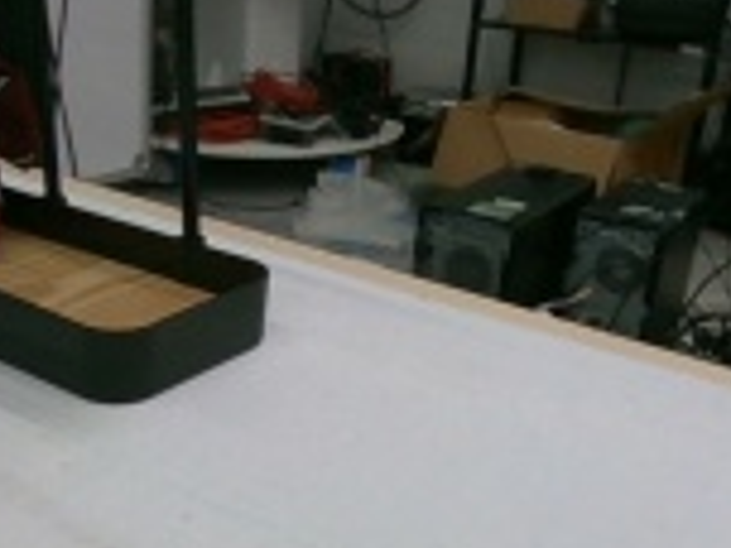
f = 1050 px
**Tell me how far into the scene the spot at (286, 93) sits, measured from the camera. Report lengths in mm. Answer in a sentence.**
From where the picture was taken, the spot at (286, 93) is about 2966 millimeters away.

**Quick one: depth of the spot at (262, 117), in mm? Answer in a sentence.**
Measured from the camera, the spot at (262, 117) is 2951 millimeters away.

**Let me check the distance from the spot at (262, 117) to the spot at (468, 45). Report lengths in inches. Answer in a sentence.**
A straight line from the spot at (262, 117) to the spot at (468, 45) would be 26.6 inches long.

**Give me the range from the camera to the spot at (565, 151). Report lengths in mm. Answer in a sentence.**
The spot at (565, 151) sits 2532 millimeters from the camera.

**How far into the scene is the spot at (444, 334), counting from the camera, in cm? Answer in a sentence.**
The depth of the spot at (444, 334) is 46.4 centimeters.

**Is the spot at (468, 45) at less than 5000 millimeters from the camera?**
yes

